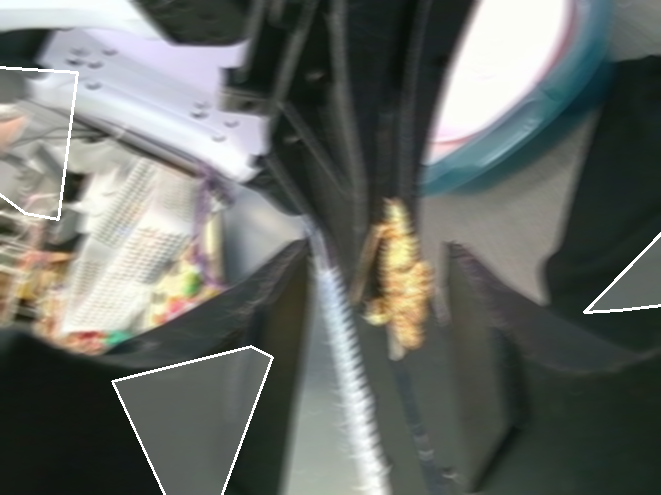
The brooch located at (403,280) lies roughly 1.6 cm from the fingertips.
